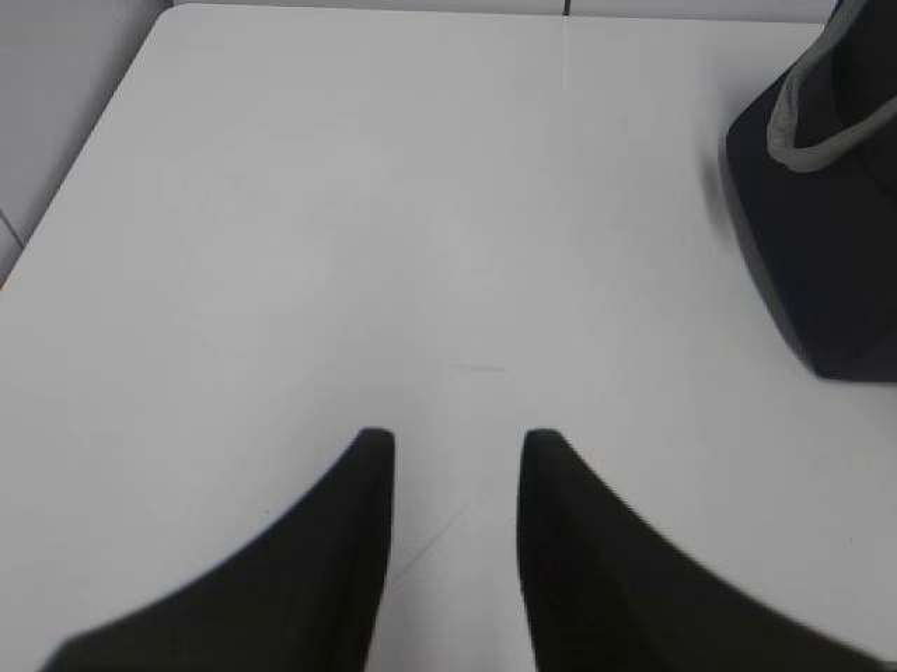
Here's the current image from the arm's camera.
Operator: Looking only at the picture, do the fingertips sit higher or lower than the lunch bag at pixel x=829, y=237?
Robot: Lower.
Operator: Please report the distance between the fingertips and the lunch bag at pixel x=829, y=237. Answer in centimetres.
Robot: ~38 centimeters.
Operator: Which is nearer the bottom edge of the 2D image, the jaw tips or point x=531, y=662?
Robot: Point x=531, y=662.
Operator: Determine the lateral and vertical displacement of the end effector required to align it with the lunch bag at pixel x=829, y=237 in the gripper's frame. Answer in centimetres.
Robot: 22 centimeters right, 3 centimeters down.
